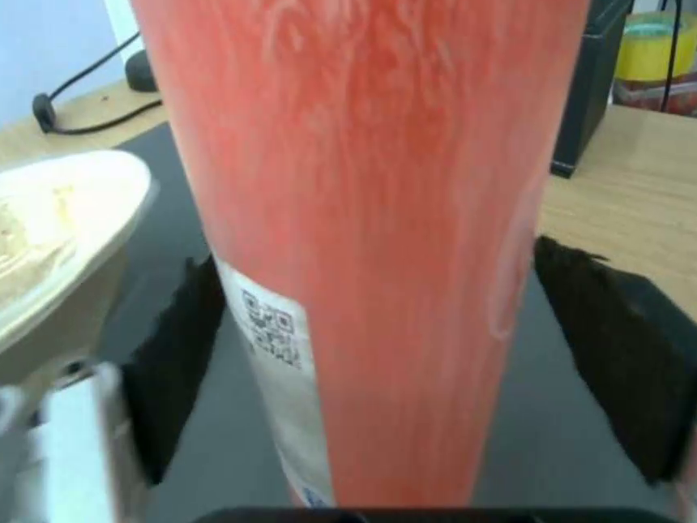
Q: Work out how far point 145,130 is from point 690,272. Give it in cm. Tell me briefly.
A: About 52.9 centimetres, straight-line.
Q: From where this photo was taken, how far away is point 88,25? Give it in cm. Tell me briefly.
A: 92.3 centimetres.
Q: Between point 617,315 and point 145,130, which is at greater depth? Answer in a sentence.
A: Point 145,130 is further.
Q: Depth-wise, which is further back, point 690,272 or point 632,433? Answer in a sentence.
A: Point 690,272 lies farther out.
